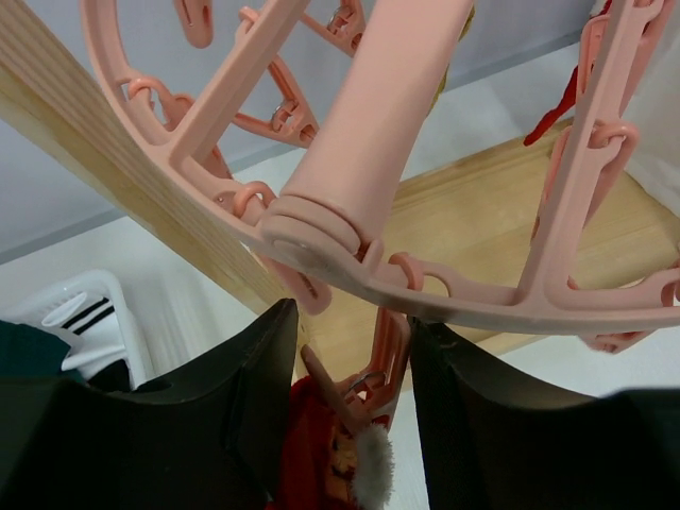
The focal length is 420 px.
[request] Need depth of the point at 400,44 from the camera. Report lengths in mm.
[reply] Estimated at 122mm.
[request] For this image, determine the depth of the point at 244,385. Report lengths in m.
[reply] Roughly 0.081m.
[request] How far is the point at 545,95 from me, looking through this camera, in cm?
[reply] Somewhere near 61.1cm.
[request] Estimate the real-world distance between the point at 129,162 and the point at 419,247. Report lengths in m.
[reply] roughly 0.407m
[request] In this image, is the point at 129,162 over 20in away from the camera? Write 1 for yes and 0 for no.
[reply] 0
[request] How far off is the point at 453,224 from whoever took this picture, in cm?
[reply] Around 54.8cm.
